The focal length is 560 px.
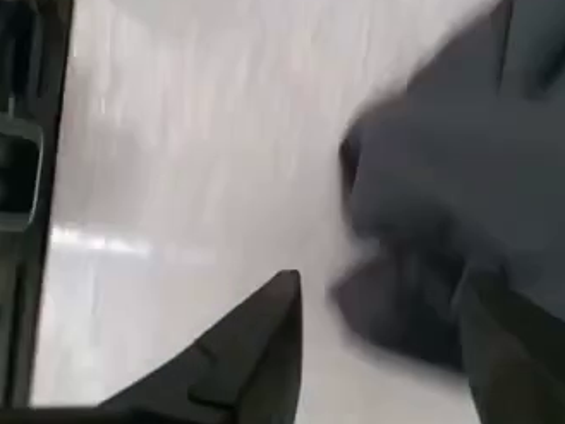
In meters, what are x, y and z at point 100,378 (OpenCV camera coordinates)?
(-0.074, 0.069, 0.236)

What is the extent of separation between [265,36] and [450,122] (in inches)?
3.47

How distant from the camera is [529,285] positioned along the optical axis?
172mm

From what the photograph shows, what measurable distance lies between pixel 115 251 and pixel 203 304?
0.046 metres

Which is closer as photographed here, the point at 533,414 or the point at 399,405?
the point at 533,414

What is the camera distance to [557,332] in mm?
75

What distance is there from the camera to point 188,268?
22.6 cm

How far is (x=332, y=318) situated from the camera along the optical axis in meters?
0.206

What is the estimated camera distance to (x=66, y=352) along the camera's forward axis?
0.243 metres

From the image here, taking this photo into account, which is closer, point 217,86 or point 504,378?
point 504,378

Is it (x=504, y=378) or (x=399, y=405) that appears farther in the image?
(x=399, y=405)

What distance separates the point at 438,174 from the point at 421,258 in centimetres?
3.0

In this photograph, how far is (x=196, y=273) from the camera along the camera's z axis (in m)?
0.225

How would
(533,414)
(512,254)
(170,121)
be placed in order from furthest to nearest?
(170,121) → (512,254) → (533,414)

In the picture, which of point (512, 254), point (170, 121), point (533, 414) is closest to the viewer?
point (533, 414)

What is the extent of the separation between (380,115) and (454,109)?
0.085ft

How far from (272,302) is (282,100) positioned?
0.479ft

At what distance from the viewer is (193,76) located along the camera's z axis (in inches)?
9.33

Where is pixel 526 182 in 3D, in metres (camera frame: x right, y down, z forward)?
(0.079, -0.009, 0.173)

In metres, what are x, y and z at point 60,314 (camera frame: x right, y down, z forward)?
(-0.094, 0.044, 0.246)

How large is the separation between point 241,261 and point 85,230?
0.246 ft

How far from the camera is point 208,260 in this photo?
224 millimetres

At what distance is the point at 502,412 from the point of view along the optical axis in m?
0.081
